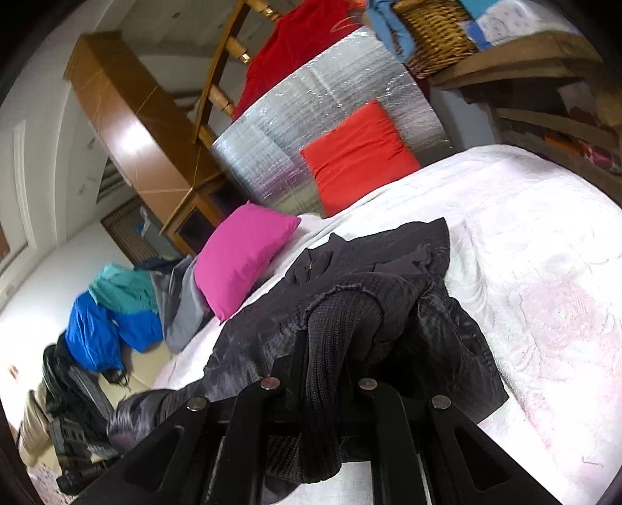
- depth of the point at [149, 336] relative to the point at [256, 416], how much more
- 67.2 centimetres
- How distant is the point at [241, 149] from the point at [149, 336]?
- 93.6 centimetres
- Does the point at [448, 190] fall at a range of less than 100 centimetres from the camera? (Y/N)
- Y
- need distance the point at [460, 230] to the point at [448, 190]
- 16.3 centimetres
- Find the depth of the point at [460, 230].
- 33.0 centimetres
- For the point at [250, 267] and the point at [241, 149], whose distance to the camera is larger?
- the point at [241, 149]
